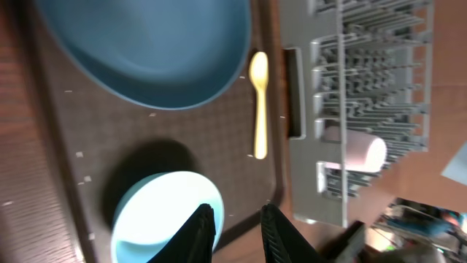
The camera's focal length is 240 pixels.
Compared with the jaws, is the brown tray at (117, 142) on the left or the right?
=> left
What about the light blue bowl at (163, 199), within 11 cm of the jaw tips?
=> no
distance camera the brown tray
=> approximately 24.4 cm
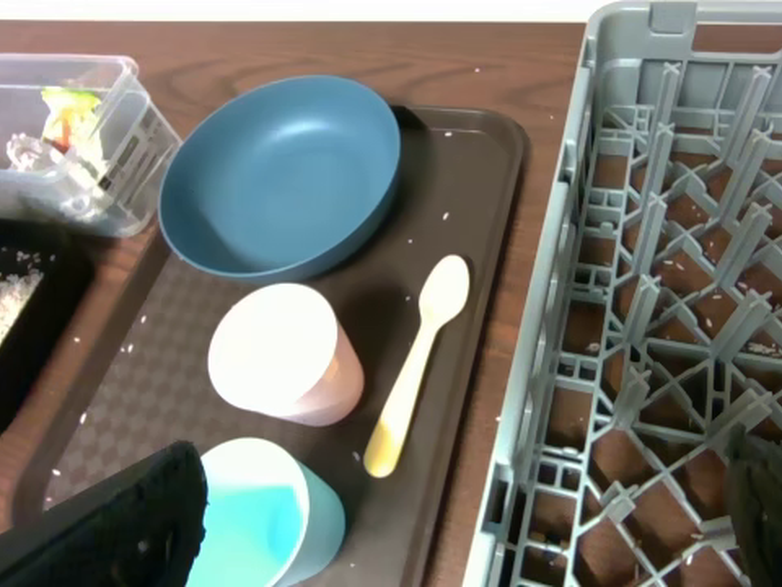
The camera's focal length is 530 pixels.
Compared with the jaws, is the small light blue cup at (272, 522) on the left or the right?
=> left
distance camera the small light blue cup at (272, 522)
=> approximately 33.0 cm
